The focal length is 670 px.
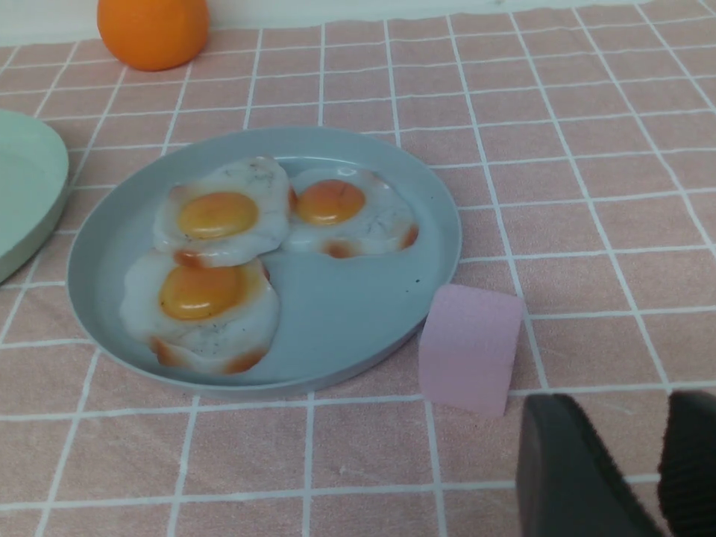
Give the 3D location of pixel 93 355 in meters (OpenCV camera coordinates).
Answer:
(-0.117, 0.039, 0.299)

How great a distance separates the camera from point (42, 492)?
9.92 inches

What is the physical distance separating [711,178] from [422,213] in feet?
0.519

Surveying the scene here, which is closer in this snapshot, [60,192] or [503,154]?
[60,192]

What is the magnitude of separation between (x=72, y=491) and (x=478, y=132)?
11.50 inches

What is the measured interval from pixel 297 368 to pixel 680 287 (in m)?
0.177

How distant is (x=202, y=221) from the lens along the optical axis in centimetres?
33.4

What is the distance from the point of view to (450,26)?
0.518 metres

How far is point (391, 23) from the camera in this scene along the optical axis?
1.731ft

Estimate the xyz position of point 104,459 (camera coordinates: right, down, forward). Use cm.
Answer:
(-9.8, 7.4, 26.1)

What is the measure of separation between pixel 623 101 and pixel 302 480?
1.042 ft

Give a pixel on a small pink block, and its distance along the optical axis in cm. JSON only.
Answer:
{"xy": [470, 347], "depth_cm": 24.8}

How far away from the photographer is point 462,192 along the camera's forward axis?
371mm

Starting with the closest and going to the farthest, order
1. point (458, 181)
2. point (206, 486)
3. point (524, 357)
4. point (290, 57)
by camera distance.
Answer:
point (206, 486) → point (524, 357) → point (458, 181) → point (290, 57)

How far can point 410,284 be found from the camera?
0.316 meters

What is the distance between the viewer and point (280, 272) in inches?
12.78

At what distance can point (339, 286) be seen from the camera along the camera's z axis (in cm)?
31.8

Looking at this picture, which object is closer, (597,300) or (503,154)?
(597,300)
